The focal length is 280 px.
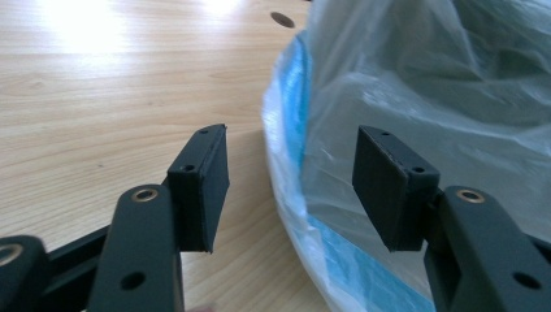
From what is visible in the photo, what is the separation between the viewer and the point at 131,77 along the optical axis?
269mm

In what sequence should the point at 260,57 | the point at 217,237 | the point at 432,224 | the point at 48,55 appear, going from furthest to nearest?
the point at 260,57 > the point at 48,55 > the point at 217,237 > the point at 432,224

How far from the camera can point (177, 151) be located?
23.8 centimetres

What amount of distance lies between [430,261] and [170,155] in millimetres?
207

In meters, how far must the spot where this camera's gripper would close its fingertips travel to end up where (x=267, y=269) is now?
0.134

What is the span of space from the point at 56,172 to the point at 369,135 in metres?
0.202

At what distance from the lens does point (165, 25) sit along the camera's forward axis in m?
0.347

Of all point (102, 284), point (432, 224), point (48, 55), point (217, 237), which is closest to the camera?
point (102, 284)

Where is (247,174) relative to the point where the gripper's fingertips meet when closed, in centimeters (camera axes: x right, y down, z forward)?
(-3.0, 2.2, 14.8)

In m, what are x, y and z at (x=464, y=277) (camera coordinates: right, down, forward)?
(0.039, 0.025, 0.057)

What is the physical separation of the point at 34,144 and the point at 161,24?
8.60 inches

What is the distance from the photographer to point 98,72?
0.256 meters

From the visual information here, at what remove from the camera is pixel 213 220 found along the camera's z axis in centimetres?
9.0

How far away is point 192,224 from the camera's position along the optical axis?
8.1cm

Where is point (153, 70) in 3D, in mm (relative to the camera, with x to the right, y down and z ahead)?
(-124, -87, 287)

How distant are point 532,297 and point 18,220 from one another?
0.226 metres

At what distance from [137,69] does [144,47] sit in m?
0.041

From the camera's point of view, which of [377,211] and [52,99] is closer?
[377,211]

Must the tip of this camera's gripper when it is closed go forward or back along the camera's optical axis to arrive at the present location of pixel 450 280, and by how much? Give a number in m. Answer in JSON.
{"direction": "back", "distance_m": 0.041}

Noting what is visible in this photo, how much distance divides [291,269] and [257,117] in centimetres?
16.3

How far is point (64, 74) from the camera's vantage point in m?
0.239

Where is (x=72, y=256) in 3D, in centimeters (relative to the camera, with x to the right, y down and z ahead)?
(-4.8, 2.4, 6.6)

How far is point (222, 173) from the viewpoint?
0.334 feet

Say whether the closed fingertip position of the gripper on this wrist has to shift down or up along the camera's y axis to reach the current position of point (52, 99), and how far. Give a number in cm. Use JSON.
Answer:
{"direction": "up", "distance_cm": 4.0}

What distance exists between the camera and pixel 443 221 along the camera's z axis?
0.069 meters

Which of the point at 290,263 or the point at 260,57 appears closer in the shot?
the point at 290,263

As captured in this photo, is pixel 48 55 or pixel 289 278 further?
pixel 48 55
